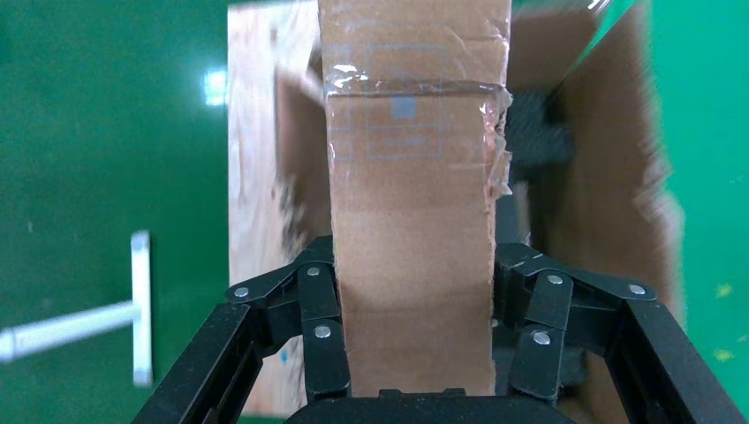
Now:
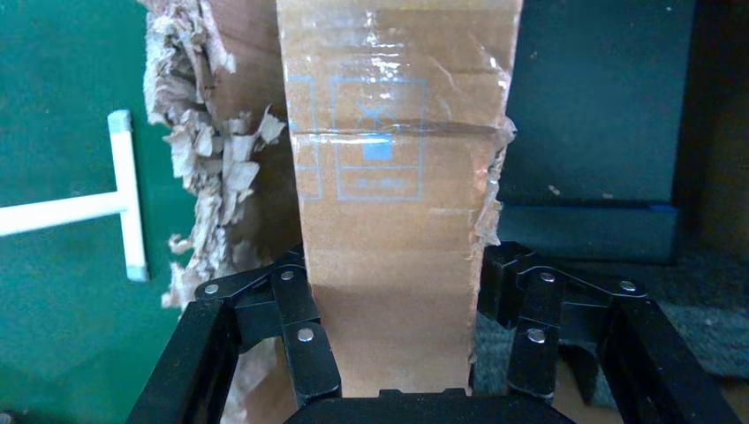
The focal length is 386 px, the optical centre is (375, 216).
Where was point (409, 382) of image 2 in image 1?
[367, 392]
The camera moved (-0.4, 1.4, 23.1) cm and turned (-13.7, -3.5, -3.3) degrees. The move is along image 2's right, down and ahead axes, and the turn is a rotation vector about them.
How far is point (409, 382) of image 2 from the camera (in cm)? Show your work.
Match in image 1: (367, 392)
Lens distortion: small
Corrected for the turn = (367, 392) rotated by (13.7, 3.5, 3.3) degrees = (384, 290)
Shift in y = 290 - 382 = -92 px
Pixels from centre = 290 - 216 = 74 px
Depth = (focal length * move down - pixels from centre * move ahead) / shift = (386 * 1.4 - 74 * 23.1) / (-92) = (540.4 - 1709.4) / (-92) = -1169 / (-92) = 12.7 cm
